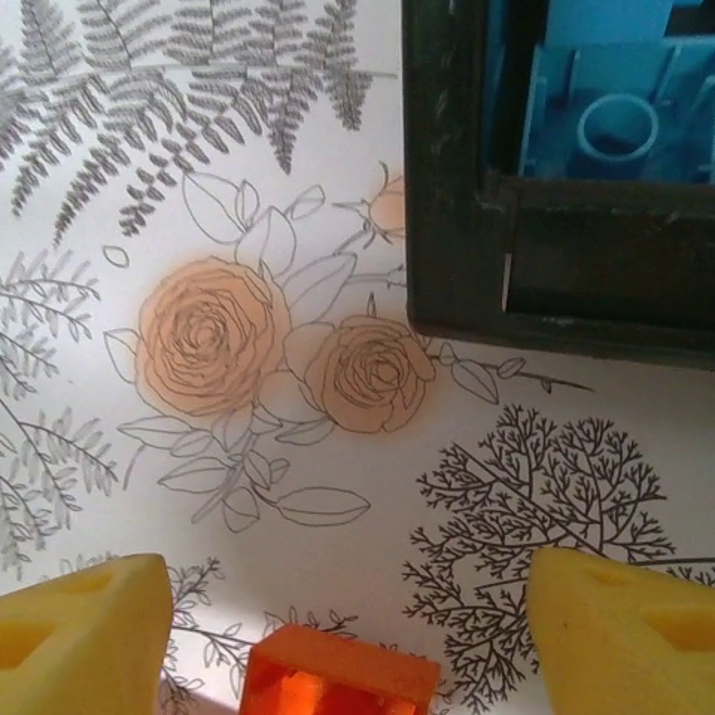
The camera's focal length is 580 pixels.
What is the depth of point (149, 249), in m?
0.150
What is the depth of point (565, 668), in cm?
8.0
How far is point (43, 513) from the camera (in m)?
0.143
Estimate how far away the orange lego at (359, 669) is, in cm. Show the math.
True size ≈ 3.6 cm
Edges: (248, 669), (440, 669)
Size in pixels = 440 − 248 = 192 px
Depth = focal length × true size ÷ size in pixels = 580 × 3.6 ÷ 192 = 10.9 cm
